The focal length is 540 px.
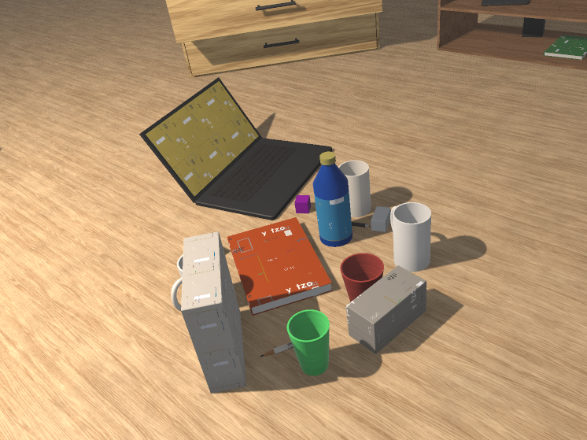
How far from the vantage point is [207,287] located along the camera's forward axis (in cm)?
78.2

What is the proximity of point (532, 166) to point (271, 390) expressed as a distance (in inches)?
32.38

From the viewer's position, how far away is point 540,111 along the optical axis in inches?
57.83

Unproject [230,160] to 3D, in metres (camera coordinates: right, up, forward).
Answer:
(-0.166, 0.157, 1.426)

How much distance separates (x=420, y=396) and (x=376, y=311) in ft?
0.47

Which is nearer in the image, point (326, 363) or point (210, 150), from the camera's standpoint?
point (326, 363)

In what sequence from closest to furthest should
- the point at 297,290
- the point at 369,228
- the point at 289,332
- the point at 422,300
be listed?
the point at 289,332, the point at 422,300, the point at 297,290, the point at 369,228

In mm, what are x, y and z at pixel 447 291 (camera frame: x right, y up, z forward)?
(278, -130, 974)

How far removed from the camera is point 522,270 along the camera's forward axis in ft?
3.26

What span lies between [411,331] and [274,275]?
283 millimetres

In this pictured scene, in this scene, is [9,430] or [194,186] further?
[194,186]

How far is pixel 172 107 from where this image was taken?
183.1 cm

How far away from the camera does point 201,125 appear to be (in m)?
1.39

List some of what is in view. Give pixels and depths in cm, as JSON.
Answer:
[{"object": "cup", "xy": [360, 271], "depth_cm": 99.0}, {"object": "box", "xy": [212, 312], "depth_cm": 76.2}, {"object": "book", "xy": [278, 266], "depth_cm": 106.0}]

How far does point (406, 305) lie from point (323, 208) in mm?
273

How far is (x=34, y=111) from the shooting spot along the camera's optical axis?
197.4 cm

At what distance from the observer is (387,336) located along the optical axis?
884mm

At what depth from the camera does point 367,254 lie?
970mm
